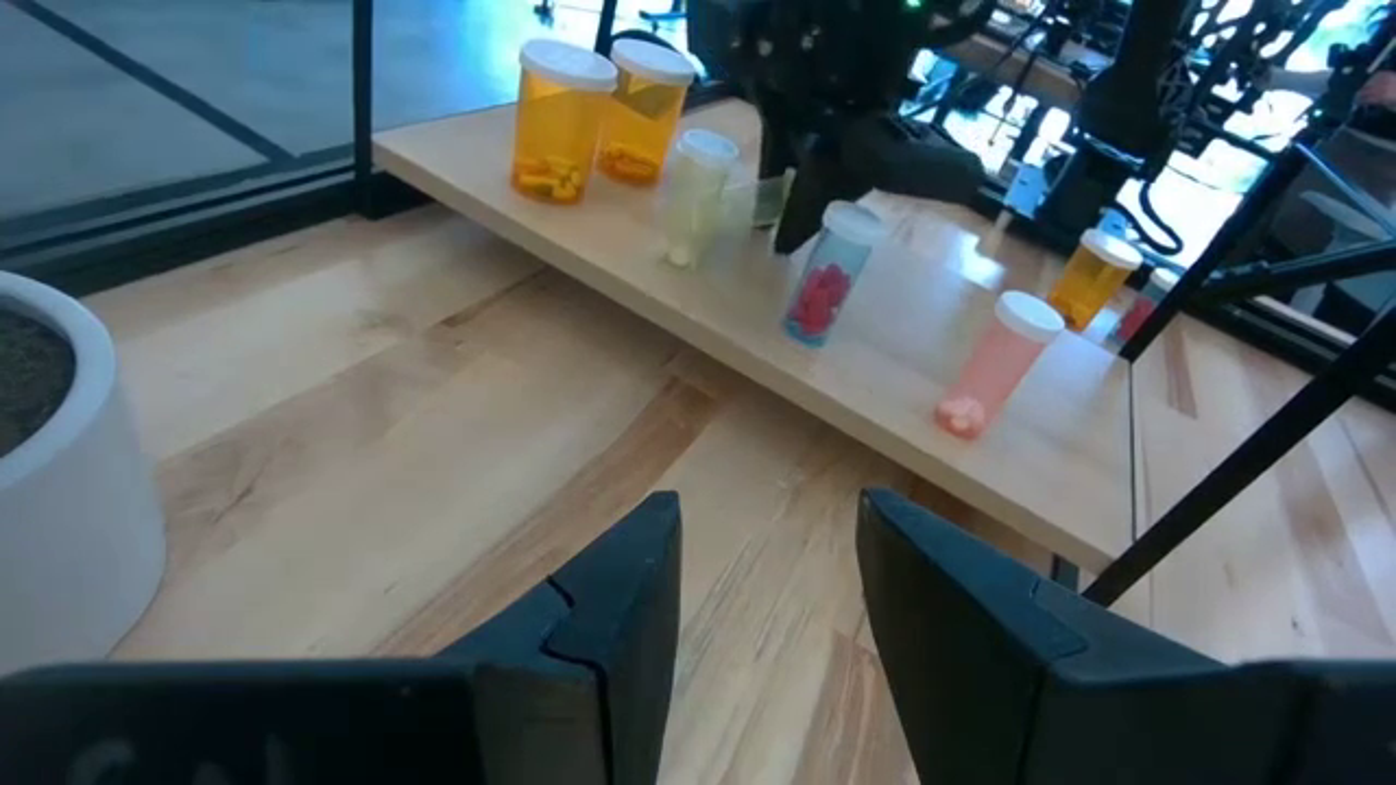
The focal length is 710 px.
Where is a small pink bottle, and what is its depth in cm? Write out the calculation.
Pixel: (1026, 325)
Edge pixels: (943, 428), (1041, 300)
Size in pixels = sqrt((1041 - 943)^2 + (428 - 300)^2) = 161 px
Actual size ≈ 6.5 cm
Depth = focal length * actual size / size in pixels = 710 * 6.5 / 161 = 28.7 cm
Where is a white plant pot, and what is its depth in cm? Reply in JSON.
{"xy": [79, 500], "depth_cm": 15.5}
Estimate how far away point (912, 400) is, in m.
0.312
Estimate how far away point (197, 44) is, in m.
2.399
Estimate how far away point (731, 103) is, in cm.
74.5
